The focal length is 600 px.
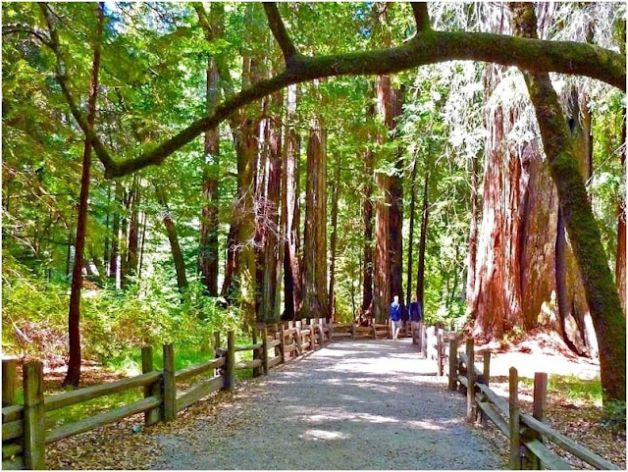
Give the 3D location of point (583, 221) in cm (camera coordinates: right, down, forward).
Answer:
(325, -18, 723)

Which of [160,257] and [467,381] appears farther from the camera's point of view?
[160,257]

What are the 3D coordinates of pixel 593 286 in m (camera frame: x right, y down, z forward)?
(3.30, 0.59, 7.09)

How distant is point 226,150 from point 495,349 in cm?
1363

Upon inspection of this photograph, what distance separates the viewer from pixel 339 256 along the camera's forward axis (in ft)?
103

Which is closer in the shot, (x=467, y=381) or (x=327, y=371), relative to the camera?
(x=467, y=381)

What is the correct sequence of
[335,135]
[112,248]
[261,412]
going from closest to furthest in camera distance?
[261,412]
[335,135]
[112,248]

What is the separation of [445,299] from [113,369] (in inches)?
993

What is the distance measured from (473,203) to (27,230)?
1342cm

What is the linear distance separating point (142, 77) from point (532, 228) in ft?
30.4

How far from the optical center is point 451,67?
11.6 metres

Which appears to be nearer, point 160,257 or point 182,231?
point 182,231

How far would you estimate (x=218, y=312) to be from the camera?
16.6 metres

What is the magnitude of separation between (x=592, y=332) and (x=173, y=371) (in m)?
9.85

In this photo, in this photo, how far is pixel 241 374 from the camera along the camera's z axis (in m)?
11.8

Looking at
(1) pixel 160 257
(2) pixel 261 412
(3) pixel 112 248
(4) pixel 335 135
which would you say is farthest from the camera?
(1) pixel 160 257

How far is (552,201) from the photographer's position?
1395 cm

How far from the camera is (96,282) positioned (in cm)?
1989

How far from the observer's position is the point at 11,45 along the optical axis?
9.52 metres

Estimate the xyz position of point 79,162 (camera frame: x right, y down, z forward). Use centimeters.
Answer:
(-438, -138, 1122)

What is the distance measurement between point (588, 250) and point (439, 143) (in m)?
15.1

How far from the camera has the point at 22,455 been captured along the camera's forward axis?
4.81 m

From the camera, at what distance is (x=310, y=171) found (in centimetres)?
2134
